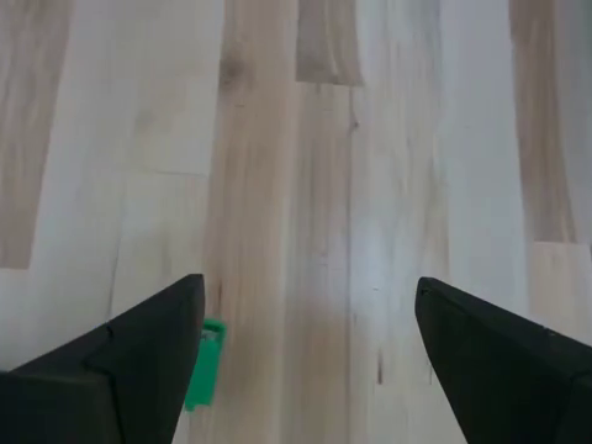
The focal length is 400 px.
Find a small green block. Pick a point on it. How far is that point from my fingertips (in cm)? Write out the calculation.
Where the fingertips would meet: at (314, 293), depth: about 10.9 cm
Small green block: at (212, 338), depth: about 18.1 cm
Forward = object depth - fingertip depth = 18.1 - 10.9 = 7.2 cm
Right of the fingertips: about -3.9 cm
Down from the fingertips: about 3.3 cm
Total distance = sqrt(forward^2 + right^2 + down^2) = sqrt(7.2^2 + (-3.9)^2 + 3.3^2) = 8.8 cm
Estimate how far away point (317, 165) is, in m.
0.221
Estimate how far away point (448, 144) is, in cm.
22.8
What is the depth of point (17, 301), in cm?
19.8
